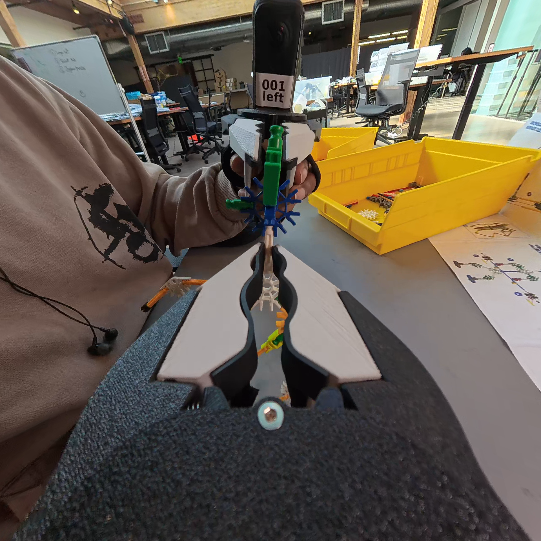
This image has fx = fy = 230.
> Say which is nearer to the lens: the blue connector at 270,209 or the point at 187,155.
the blue connector at 270,209
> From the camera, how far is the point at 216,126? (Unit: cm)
around 380.4 cm
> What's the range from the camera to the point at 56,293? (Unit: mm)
around 216 mm
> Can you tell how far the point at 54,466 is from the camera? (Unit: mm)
around 196 mm
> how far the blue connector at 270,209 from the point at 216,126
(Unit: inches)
around 175.9 in
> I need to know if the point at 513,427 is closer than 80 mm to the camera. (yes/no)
no
